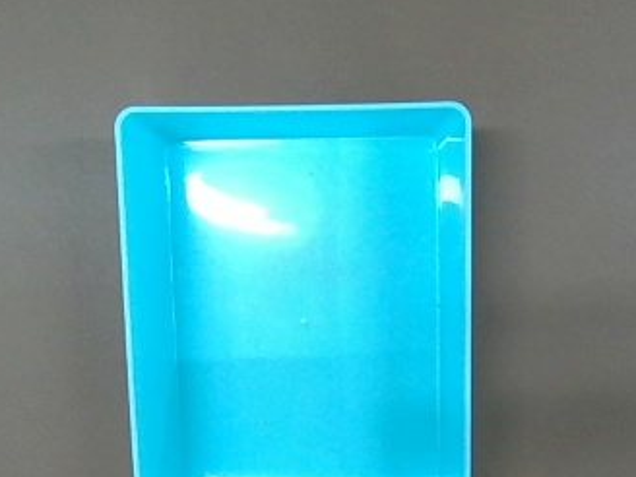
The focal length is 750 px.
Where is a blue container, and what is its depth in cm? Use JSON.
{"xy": [297, 328], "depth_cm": 62.6}
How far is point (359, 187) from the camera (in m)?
0.613
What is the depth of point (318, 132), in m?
0.582
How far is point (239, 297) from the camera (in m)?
0.620
